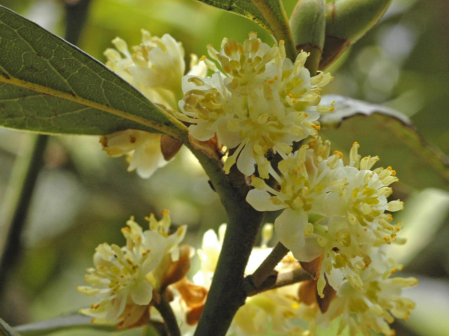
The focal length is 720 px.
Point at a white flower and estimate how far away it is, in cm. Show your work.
Position in the image: (253, 102)
Opposite edges: (179, 108), (331, 106)
Size in the image = sqrt((331 - 179)^2 + (108 - 106)^2) = 152 px
Real size ≈ 2.0 cm
Distance = focal length * real size / size in the image = 720 * 2.0 / 152 = 9.5 cm
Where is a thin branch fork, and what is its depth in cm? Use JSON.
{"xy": [281, 280], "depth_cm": 9.8}
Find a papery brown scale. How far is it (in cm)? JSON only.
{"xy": [177, 267], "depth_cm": 10.9}
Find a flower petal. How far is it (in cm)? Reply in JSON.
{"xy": [262, 200], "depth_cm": 9.0}
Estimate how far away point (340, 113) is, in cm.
12.0
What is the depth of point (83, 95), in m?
0.10
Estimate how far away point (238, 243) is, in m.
0.09
